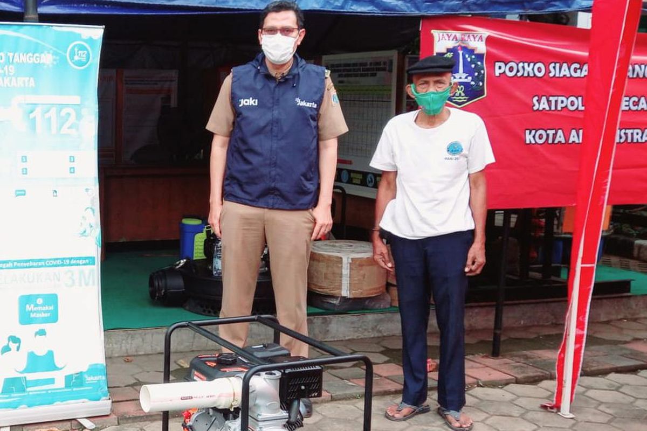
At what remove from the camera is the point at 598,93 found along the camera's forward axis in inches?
190

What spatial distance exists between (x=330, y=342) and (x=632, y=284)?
3484 millimetres

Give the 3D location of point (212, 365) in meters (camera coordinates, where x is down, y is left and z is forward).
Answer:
(0.55, 0.41, 3.27)

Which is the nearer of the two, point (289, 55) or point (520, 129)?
point (289, 55)

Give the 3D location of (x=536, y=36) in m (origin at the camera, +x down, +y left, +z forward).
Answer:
(-1.19, -1.41, 5.87)

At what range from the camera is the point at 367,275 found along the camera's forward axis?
6.48 m

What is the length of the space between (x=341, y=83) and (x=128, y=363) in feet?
11.3

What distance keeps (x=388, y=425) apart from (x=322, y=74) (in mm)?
1950

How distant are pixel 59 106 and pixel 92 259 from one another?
0.80m

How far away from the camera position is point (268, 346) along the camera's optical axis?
3.40m

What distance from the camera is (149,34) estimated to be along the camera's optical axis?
8609mm

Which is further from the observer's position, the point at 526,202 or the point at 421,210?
the point at 526,202

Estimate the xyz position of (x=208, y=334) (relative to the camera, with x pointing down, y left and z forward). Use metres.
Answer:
(0.45, 0.43, 3.33)

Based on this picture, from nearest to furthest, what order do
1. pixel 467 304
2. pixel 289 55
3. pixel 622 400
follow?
pixel 289 55 → pixel 622 400 → pixel 467 304

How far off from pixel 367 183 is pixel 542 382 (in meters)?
2.54

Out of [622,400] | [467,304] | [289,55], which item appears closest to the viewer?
[289,55]

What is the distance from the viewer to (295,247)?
15.4ft

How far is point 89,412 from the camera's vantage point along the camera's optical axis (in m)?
4.65

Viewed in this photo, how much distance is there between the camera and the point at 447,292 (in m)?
4.73

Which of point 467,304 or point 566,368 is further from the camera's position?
point 467,304

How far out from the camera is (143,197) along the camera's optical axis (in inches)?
341

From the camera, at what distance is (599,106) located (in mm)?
4824

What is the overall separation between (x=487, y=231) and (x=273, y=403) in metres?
5.06
